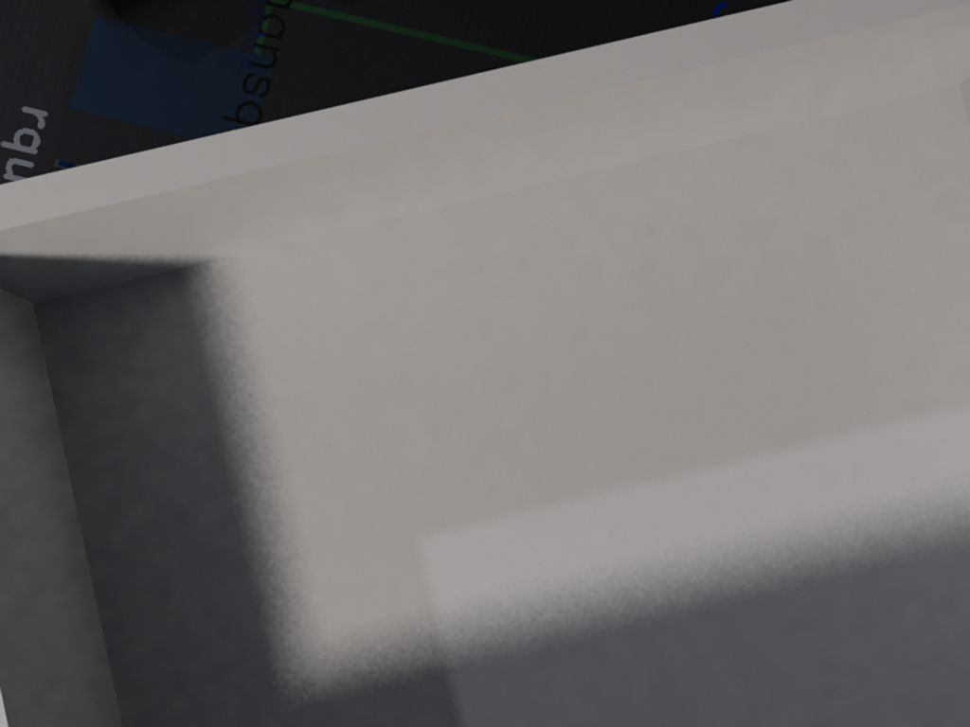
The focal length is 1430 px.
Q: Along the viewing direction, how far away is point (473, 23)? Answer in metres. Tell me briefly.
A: 0.319 m.
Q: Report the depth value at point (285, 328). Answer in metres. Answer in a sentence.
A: The camera is 0.310 m from point (285, 328).
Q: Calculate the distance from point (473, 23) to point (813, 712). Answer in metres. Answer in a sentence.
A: They're about 0.167 m apart.
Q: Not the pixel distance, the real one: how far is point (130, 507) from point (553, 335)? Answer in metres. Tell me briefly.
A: roughly 0.098 m
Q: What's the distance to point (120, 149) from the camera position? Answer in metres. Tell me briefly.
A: About 0.316 m.
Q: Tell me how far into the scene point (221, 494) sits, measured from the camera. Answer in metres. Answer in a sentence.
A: It's roughly 0.306 m from the lens.
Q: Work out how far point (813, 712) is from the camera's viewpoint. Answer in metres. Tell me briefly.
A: 0.303 m from the camera.
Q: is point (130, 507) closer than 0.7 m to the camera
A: Yes
